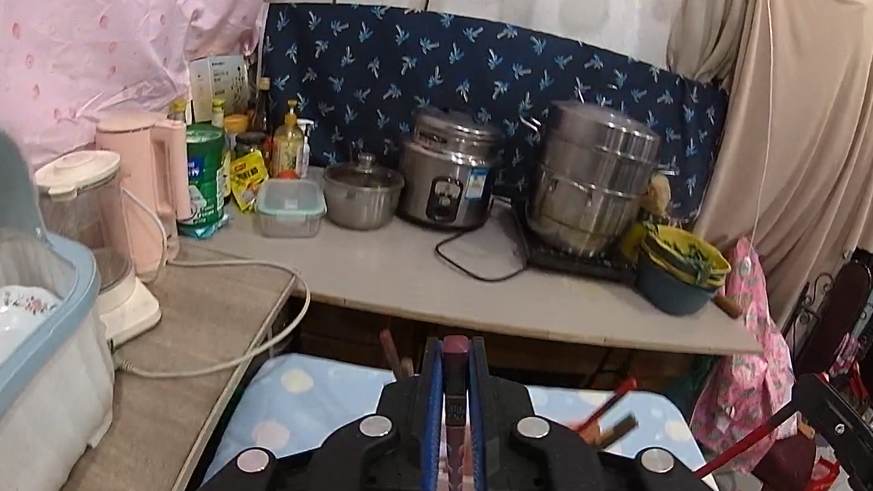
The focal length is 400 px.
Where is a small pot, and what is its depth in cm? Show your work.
Pixel: (361, 193)
Edge pixels: (322, 179), (396, 203)
Apparent span = sqrt((396 - 322)**2 + (203 - 179)**2) = 78 px
True span ~ 17.3 cm
Depth = focal length * true span / apparent span = 400 * 17.3 / 78 = 88.7 cm
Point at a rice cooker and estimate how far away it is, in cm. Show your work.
Pixel: (448, 157)
Edge pixels: (400, 162), (494, 176)
Apparent span = sqrt((494 - 400)**2 + (176 - 162)**2) = 95 px
True span ~ 22.0 cm
Depth = focal length * true span / apparent span = 400 * 22.0 / 95 = 92.6 cm
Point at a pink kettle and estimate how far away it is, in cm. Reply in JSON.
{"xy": [151, 143], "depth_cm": 45.5}
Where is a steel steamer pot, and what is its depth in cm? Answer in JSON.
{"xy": [596, 160], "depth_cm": 77.5}
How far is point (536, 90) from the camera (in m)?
1.06
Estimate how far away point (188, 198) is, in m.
0.52
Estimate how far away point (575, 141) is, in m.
0.79
